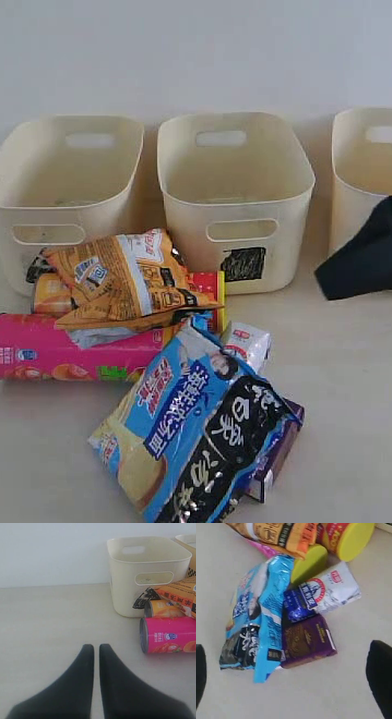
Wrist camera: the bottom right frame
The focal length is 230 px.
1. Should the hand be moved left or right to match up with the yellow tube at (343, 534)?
right
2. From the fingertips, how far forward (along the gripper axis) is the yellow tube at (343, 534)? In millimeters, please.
206
